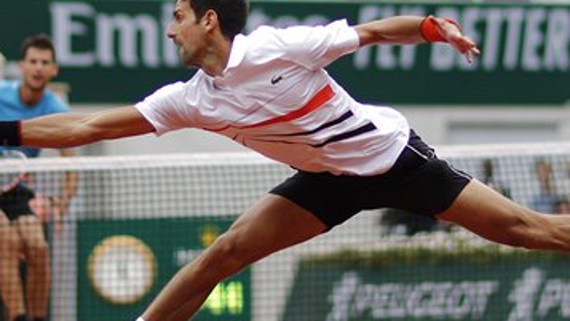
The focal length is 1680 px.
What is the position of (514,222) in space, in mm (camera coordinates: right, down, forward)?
(1146, 311, 8393)

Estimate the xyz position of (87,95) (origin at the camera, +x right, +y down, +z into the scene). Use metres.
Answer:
(-2.36, -0.78, 19.96)

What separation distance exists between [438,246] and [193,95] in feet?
21.6

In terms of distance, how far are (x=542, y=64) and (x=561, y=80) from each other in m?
0.38

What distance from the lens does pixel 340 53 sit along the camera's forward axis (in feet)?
26.6

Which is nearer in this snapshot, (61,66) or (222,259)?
(222,259)

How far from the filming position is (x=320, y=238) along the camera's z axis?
47.5ft

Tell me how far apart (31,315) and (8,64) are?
7.29m

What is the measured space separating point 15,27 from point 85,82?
3.48 feet

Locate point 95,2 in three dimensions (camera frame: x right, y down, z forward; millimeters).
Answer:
(-2242, -1865, 19804)

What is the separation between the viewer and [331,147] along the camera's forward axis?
826 centimetres

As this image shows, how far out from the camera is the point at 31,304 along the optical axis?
12447 mm

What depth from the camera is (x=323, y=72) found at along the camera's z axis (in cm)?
822

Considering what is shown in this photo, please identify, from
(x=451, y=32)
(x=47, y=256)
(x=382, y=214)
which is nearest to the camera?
(x=451, y=32)

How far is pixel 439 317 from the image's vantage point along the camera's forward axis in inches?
556

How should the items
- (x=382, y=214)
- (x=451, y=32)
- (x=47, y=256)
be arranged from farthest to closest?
(x=382, y=214), (x=47, y=256), (x=451, y=32)

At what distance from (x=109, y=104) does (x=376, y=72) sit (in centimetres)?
340

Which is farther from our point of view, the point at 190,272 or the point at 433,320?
the point at 433,320

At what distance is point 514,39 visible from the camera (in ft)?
70.8

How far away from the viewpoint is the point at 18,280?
12417 mm

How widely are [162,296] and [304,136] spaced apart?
122 centimetres

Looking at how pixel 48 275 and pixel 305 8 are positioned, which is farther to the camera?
pixel 305 8

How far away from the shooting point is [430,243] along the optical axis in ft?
47.1
